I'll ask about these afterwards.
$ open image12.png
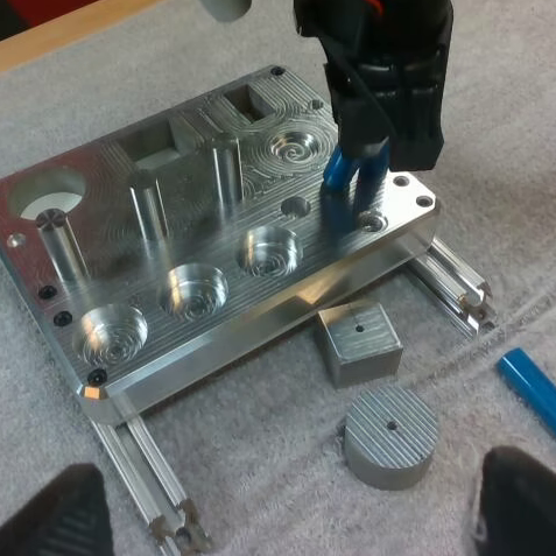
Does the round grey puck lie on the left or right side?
Right
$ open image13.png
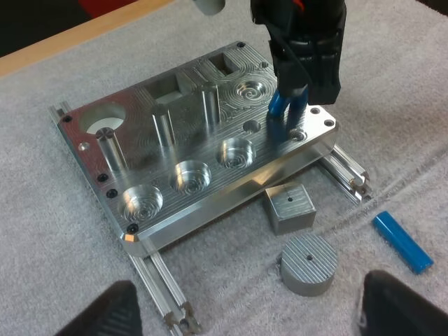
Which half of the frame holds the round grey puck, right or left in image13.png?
Right
